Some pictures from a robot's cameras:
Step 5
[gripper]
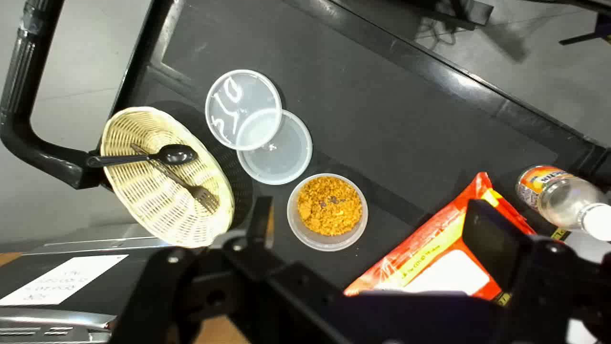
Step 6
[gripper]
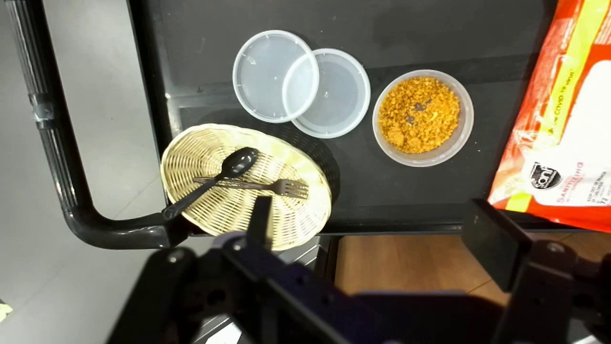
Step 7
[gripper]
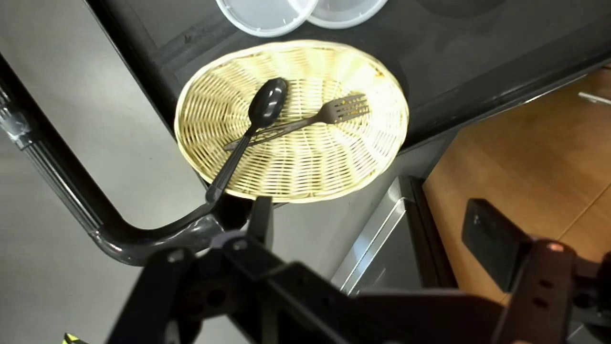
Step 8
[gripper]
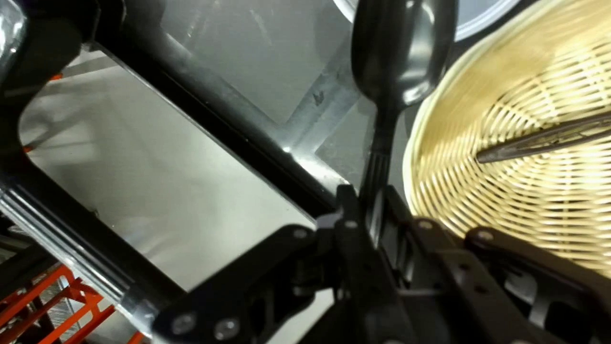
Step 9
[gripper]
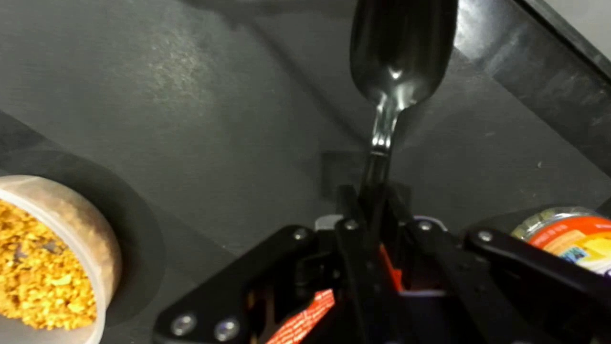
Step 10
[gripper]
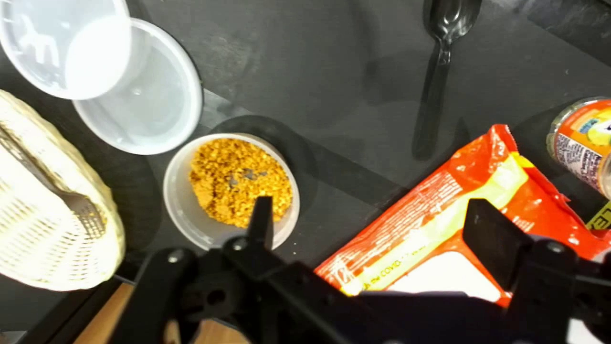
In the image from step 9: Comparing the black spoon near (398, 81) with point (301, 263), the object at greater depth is the black spoon near (398, 81).
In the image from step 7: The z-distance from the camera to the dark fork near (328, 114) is 0.388 m.
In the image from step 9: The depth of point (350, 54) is 0.157 m.
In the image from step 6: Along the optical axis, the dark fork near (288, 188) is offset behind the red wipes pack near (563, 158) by 0.109 m.
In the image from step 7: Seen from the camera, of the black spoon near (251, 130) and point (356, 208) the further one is point (356, 208).
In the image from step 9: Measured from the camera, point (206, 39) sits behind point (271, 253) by 0.058 m.
